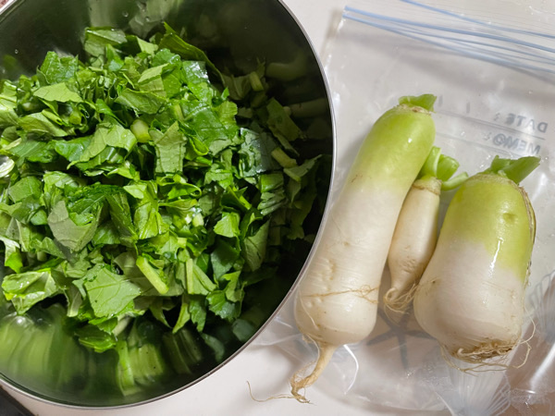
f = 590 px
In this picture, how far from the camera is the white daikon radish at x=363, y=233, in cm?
~31.0 cm
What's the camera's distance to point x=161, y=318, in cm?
~30.1 cm
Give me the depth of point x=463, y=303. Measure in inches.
~11.6 in
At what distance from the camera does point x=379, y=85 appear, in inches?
~13.8 in
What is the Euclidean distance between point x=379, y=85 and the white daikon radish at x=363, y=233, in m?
~0.096 m
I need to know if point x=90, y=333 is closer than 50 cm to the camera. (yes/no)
yes
